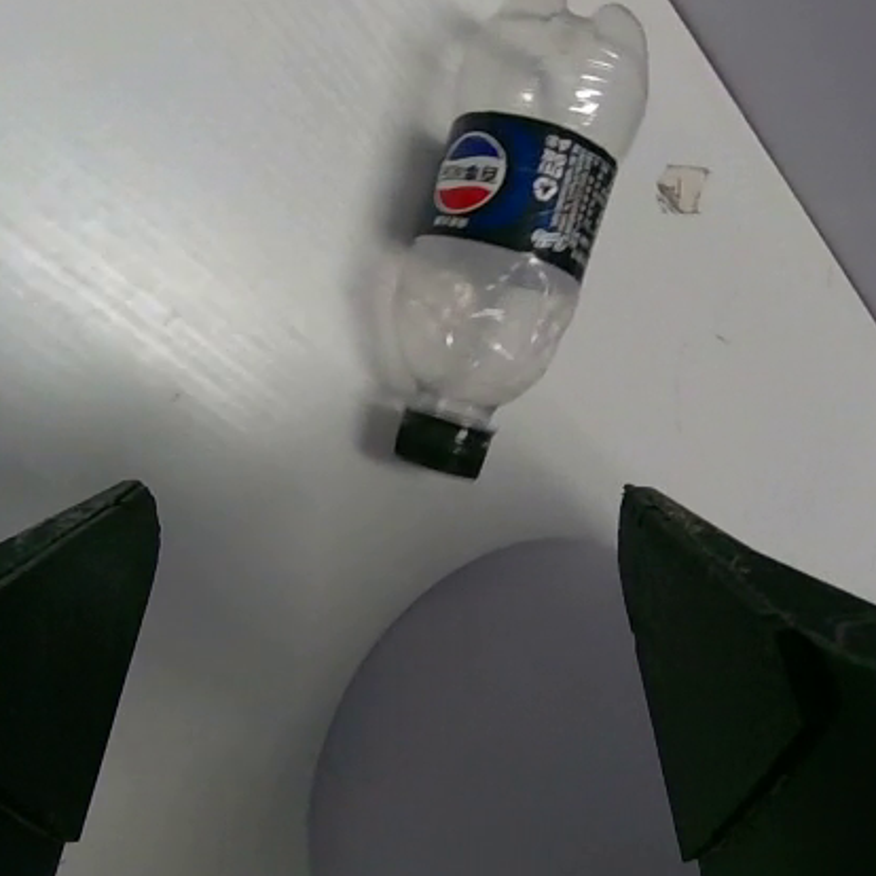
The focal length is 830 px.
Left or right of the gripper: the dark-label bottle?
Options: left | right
right

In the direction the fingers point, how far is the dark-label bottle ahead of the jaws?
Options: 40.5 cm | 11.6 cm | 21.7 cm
11.6 cm

